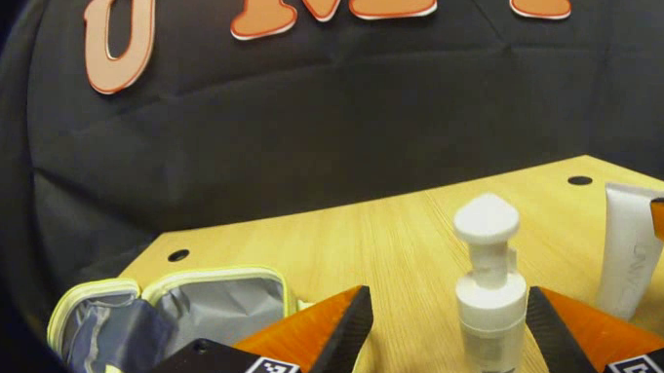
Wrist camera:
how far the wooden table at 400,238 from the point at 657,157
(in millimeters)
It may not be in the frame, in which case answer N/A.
Approx. 907 millimeters
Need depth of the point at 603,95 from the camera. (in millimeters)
Approx. 532 millimeters
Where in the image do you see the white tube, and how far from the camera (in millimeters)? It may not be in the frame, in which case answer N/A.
632,252, 146 millimeters
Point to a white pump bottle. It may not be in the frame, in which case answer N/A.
489,296
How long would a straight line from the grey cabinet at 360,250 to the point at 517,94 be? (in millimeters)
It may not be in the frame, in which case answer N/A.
N/A
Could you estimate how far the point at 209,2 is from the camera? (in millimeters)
Approx. 486 millimeters
